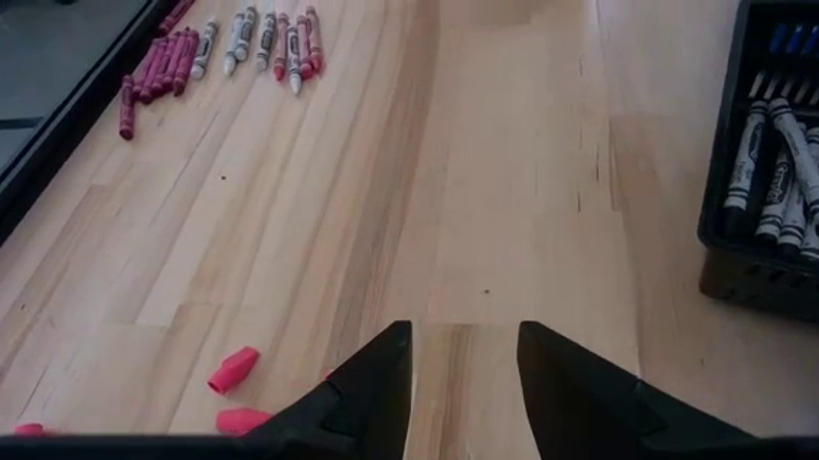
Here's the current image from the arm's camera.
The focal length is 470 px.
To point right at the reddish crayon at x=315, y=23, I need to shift 10.9 cm to the left and 11.2 cm up.
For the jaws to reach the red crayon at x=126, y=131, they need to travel 23.9 cm to the left, 3.0 cm up and 26.1 cm forward.
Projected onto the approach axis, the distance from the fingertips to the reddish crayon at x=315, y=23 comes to 34.0 cm.
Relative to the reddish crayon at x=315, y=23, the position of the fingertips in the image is lower.
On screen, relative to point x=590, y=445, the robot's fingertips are higher.
